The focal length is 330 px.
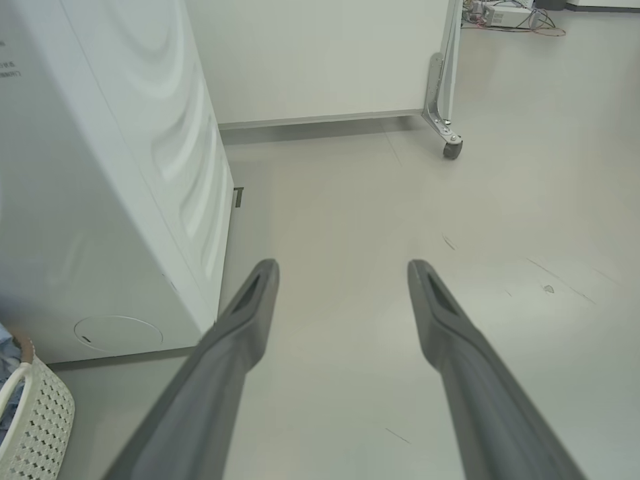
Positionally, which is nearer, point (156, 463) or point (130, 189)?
point (156, 463)

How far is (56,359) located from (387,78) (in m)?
0.948

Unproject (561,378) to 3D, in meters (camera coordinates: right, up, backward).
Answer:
(0.346, -0.198, -0.445)

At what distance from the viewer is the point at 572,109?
115.0cm

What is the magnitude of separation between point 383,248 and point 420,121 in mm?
634

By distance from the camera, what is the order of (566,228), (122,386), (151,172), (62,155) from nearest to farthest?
1. (62,155)
2. (151,172)
3. (122,386)
4. (566,228)

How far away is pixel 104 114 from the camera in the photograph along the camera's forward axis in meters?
0.287

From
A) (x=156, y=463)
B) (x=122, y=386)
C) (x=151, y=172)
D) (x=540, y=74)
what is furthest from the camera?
(x=540, y=74)

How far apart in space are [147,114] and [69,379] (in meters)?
0.411

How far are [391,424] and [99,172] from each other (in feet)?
1.411

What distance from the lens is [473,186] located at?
81.4 cm

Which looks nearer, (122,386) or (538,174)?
(122,386)

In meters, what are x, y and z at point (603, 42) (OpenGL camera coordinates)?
(1.643, 1.152, -1.884)

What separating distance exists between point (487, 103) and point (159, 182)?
3.999 feet

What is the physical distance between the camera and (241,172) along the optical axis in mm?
923

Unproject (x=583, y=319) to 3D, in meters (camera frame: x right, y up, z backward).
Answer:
(0.430, -0.129, -0.514)

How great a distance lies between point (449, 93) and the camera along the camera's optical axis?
3.156 ft

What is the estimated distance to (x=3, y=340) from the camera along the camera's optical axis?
13.28 inches

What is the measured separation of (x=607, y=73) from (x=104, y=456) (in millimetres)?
2124

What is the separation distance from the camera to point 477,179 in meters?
0.836

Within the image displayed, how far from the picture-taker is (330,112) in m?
0.961

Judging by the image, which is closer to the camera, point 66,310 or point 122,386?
point 66,310

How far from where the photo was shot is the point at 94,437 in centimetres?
41.8
